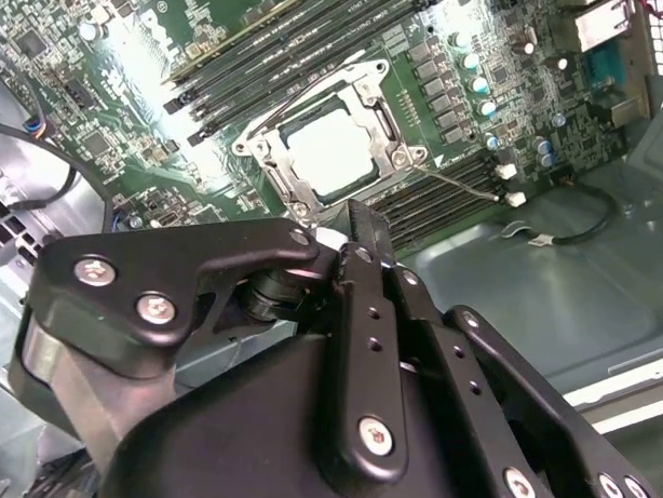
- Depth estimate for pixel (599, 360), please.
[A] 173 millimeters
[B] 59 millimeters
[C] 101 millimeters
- [A] 173 millimeters
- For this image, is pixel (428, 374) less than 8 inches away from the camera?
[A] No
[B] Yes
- [B] Yes
